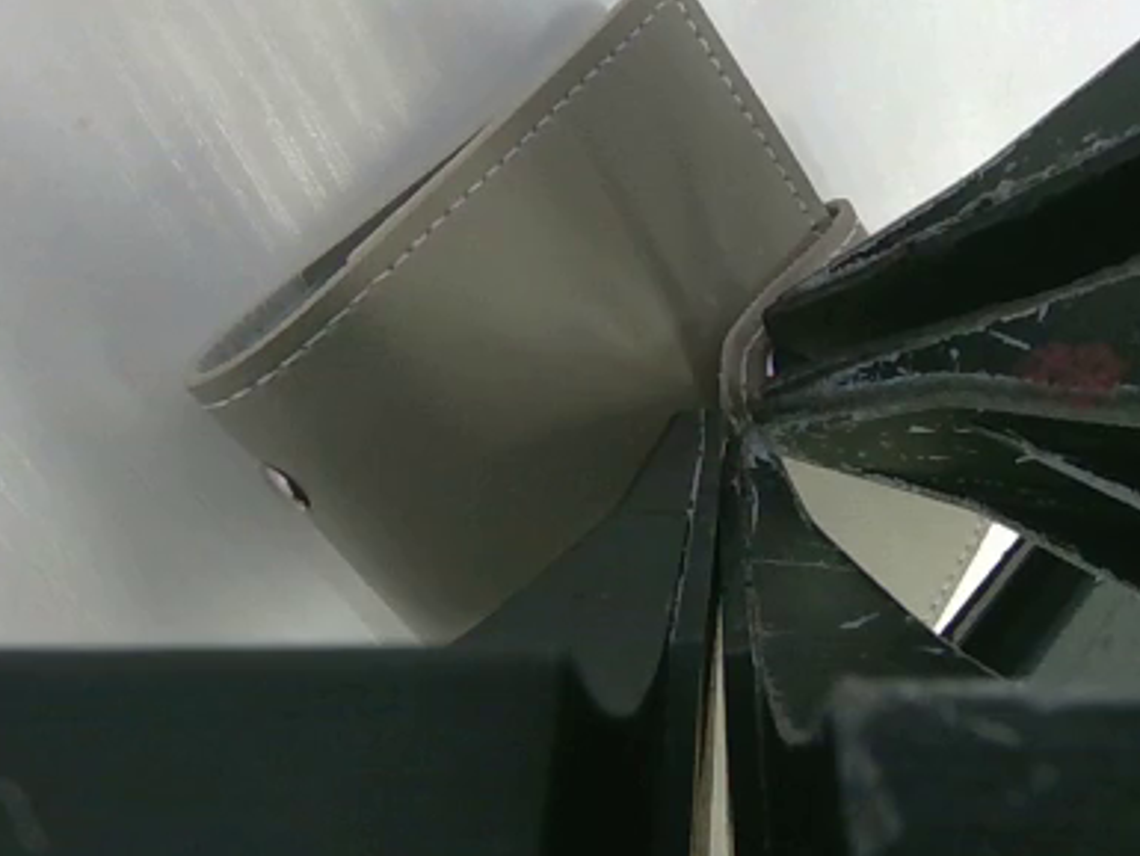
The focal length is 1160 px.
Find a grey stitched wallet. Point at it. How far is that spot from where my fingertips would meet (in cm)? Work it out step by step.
Where the fingertips would meet: pixel (715, 453), depth ≈ 14.9 cm
Grey stitched wallet: pixel (466, 377), depth ≈ 13.2 cm
Forward = object depth - fingertip depth = 13.2 - 14.9 = -1.7 cm
Right of the fingertips ≈ -2.9 cm
Down from the fingertips ≈ -1.1 cm
Straight-line distance = √(forward² + right² + down²) = √((-1.7)² + (-2.9)² + (-1.1)²) = 3.5 cm
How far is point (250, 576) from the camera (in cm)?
13.1
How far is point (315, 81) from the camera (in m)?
0.13
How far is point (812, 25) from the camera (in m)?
0.18
